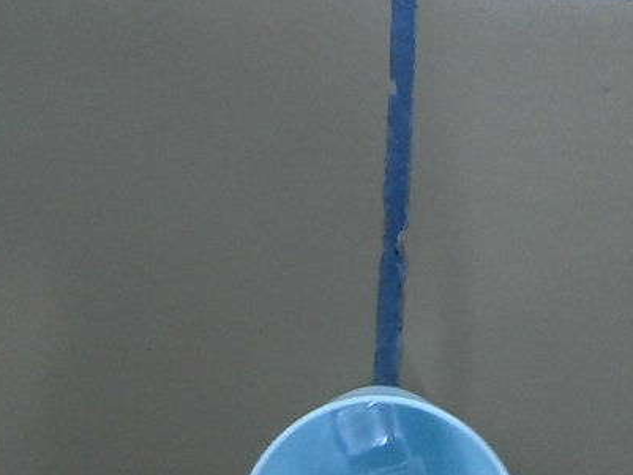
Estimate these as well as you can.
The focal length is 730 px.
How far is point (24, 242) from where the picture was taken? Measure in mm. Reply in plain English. The estimated depth of point (24, 242) from the camera is 294 mm.
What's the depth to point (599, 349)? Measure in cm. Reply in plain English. Seen from the camera, point (599, 349) lies at a depth of 27.2 cm.
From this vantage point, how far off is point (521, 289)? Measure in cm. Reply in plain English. Point (521, 289) appears at a camera distance of 27.5 cm.
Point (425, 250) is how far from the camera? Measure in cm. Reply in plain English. The estimated depth of point (425, 250) from the camera is 27.9 cm.
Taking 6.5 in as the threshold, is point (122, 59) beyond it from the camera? Yes.
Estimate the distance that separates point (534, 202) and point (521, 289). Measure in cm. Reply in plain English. In the real scene, point (534, 202) and point (521, 289) are separated by 3.4 cm, point to point.
